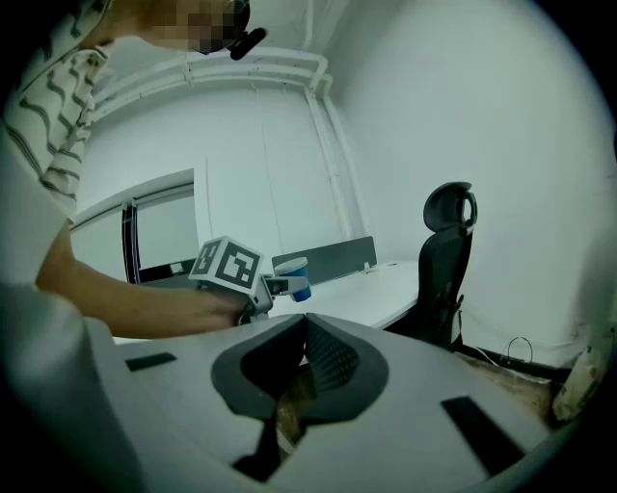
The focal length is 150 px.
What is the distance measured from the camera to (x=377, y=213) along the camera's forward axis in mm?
1185

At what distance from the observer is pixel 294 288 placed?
0.25 metres

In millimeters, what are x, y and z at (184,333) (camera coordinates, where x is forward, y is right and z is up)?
(134, -152, -112)

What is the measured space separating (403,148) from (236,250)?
126.4 cm

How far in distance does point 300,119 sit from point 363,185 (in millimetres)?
893

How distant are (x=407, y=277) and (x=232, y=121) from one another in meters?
1.76

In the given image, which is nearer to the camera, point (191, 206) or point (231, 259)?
point (231, 259)

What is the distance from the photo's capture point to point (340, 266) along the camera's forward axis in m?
1.02

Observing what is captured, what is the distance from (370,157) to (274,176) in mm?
857

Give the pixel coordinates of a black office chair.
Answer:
(446, 261)

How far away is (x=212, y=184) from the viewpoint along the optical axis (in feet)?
3.02

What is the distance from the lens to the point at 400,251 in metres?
1.06

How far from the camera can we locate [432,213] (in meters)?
0.40

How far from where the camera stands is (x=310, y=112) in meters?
1.20

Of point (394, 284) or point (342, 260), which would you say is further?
point (342, 260)

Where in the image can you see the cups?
(302, 294)

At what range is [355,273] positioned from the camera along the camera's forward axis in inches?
41.41

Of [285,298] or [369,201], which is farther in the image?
[369,201]

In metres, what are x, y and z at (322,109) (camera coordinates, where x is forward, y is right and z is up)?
(1.268, 0.179, 1.485)
